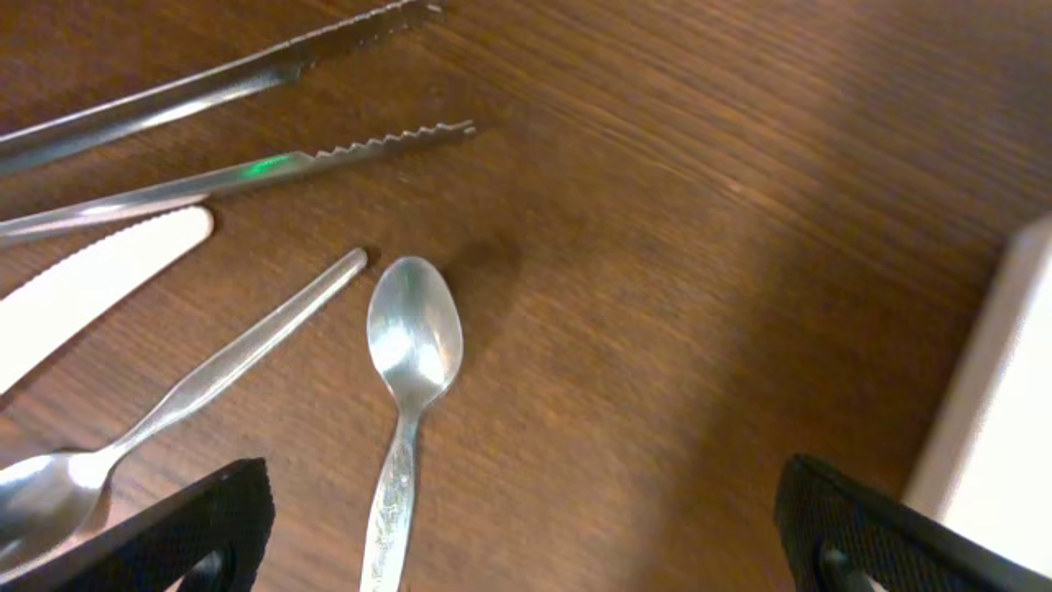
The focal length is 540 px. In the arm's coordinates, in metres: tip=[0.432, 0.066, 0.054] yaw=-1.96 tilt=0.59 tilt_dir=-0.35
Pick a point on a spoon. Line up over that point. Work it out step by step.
Spoon: pixel (415, 321)
Spot straight below the gripper: (530, 440)
Gap right in the image ≈ -0.029 m
Gap up in the image ≈ 0.033 m
Image right, in the arm's axes = (cos(yaw), sin(yaw)) = (cos(-1.96), sin(-1.96)) = (-0.379, -0.925)
Image up, in the arm's axes = (-sin(yaw), cos(yaw)) = (0.925, -0.379)
Move = gap right × image right + gap up × image up = -0.029 × (-0.379, -0.925) + 0.033 × (0.925, -0.379) = (0.042, 0.014) m
Target = tip + move = (0.432, 0.066) + (0.042, 0.014) = (0.474, 0.080) m
Distance to move = √(0.042² + 0.014²) = 0.044 m
Lined up already (within 0.02 m)? 0.044 ≥ 0.02, so no
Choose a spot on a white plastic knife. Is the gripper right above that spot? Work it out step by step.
White plastic knife: pixel (50, 309)
Spot straight below the gripper: (530, 440)
Gap right in the image ≈ -0.146 m
Gap up in the image ≈ 0.037 m
Image right, in the arm's axes = (cos(yaw), sin(yaw)) = (cos(-1.96), sin(-1.96)) = (-0.379, -0.925)
Image up, in the arm's axes = (-sin(yaw), cos(yaw)) = (0.925, -0.379)
Move = gap right × image right + gap up × image up = -0.146 × (-0.379, -0.925) + 0.037 × (0.925, -0.379) = (0.090, 0.121) m
Target = tip + move = (0.432, 0.066) + (0.090, 0.121) = (0.522, 0.187) m
Distance to move = √(0.090² + 0.121²) = 0.151 m
Lined up (within 0.02 m)? 0.151 ≥ 0.02, so no
